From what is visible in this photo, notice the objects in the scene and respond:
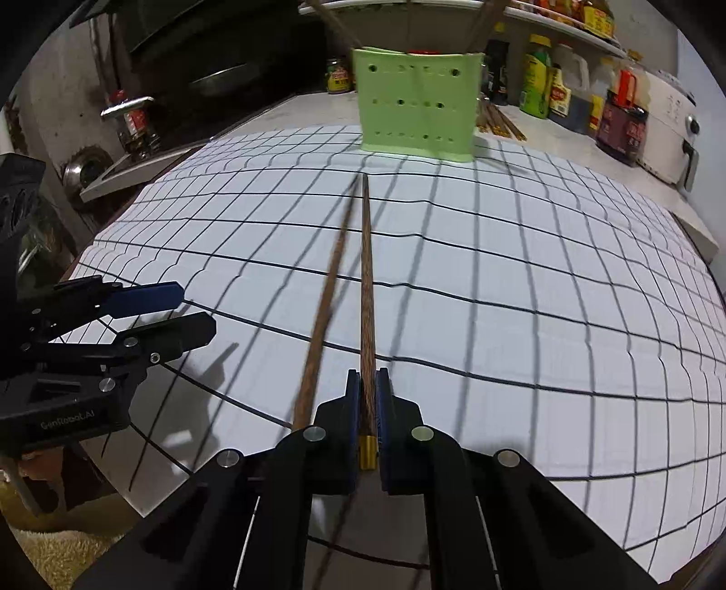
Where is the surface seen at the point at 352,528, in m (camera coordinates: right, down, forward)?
(-0.006, 0.093, 0.093)

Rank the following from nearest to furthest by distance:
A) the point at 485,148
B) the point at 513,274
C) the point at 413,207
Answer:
the point at 513,274 → the point at 413,207 → the point at 485,148

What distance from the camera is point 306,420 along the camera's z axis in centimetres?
12.3

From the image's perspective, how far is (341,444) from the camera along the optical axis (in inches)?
2.97

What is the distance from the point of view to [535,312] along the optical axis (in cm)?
15.0

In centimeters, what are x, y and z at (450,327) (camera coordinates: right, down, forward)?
(4.6, 1.0, 14.9)

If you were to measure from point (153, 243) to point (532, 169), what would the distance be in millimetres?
449

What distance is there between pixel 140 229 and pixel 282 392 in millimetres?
306

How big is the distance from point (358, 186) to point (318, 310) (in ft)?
0.483

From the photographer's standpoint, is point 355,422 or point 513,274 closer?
point 355,422

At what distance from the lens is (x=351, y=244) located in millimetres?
195

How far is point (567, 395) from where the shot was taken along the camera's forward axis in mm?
117

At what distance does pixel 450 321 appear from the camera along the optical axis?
0.151 meters

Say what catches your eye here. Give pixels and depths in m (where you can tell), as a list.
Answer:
- pale stone counter (295, 106): 0.572 m
- white shelf (563, 27)
- metal pan (218, 79)
- green holder (415, 108): 0.244 m

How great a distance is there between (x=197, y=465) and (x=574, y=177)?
1.568 ft

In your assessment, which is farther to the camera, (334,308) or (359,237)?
(359,237)

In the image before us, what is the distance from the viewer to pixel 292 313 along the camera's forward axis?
0.532 feet

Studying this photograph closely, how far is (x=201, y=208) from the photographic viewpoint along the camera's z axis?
0.844ft
